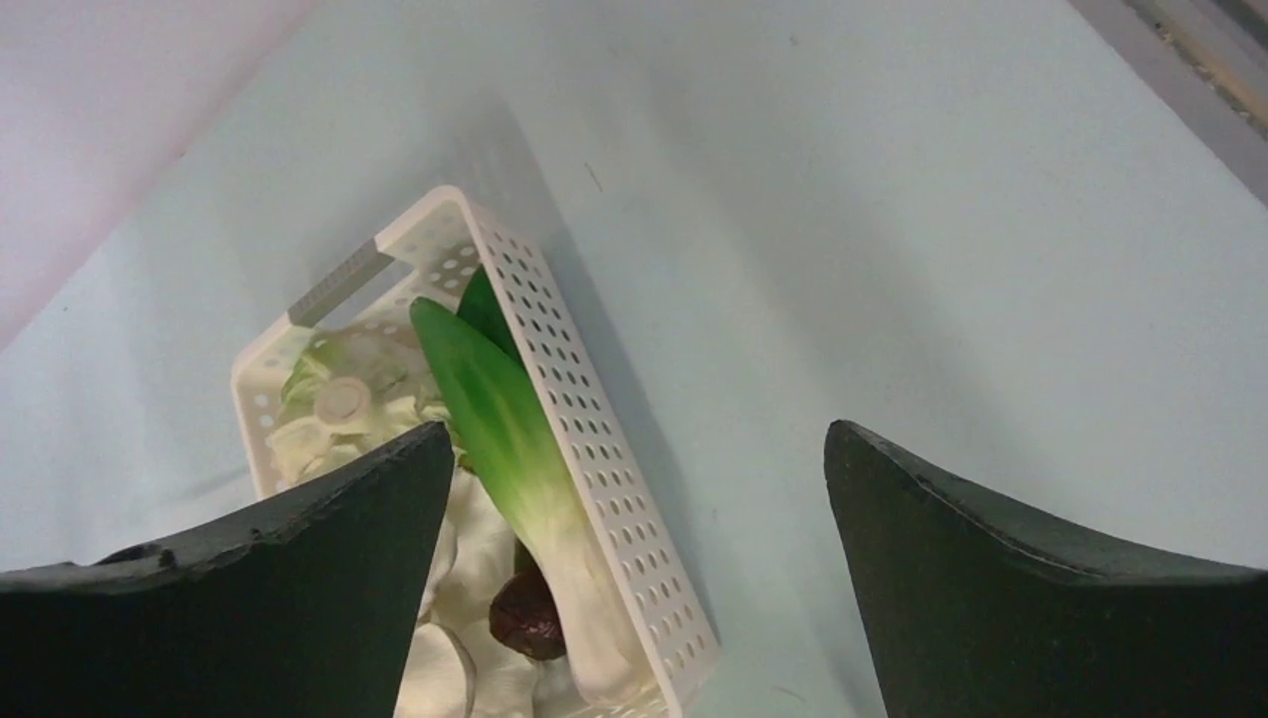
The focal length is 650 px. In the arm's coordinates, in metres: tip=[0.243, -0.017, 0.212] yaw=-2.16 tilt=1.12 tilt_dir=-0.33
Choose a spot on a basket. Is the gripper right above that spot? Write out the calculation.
Basket: at (598, 434)
Where the gripper would land: (820, 455)
Error right in the image ≈ -0.105 m
Error up in the image ≈ 0.011 m
Image right, in the arm's axes = (cos(yaw), sin(yaw)) = (cos(-2.16), sin(-2.16)) = (-0.556, -0.831)
Image up, in the arm's axes = (-sin(yaw), cos(yaw)) = (0.831, -0.556)
Move = error right * image right + error up * image up = -0.105 * (-0.556, -0.831) + 0.011 * (0.831, -0.556) = (0.068, 0.081) m
New position = tip + move = (0.243, -0.017) + (0.068, 0.081) = (0.311, 0.064) m
Length of the move = sqrt(0.068^2 + 0.081^2) = 0.106 m
Lined up (within 0.02 m)? 0.106 >= 0.02, so no
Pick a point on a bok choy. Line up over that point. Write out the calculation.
Bok choy: at (516, 434)
Where the gripper would land: (820, 455)
Error right in the image ≈ -0.133 m
Error up in the image ≈ 0.010 m
Image right, in the arm's axes = (cos(yaw), sin(yaw)) = (cos(-2.16), sin(-2.16)) = (-0.556, -0.831)
Image up, in the arm's axes = (-sin(yaw), cos(yaw)) = (0.831, -0.556)
Move = error right * image right + error up * image up = -0.133 * (-0.556, -0.831) + 0.010 * (0.831, -0.556) = (0.082, 0.105) m
New position = tip + move = (0.243, -0.017) + (0.082, 0.105) = (0.325, 0.088) m
Length of the move = sqrt(0.082^2 + 0.105^2) = 0.133 m
Already lined up (within 0.02 m)? 0.133 >= 0.02, so no
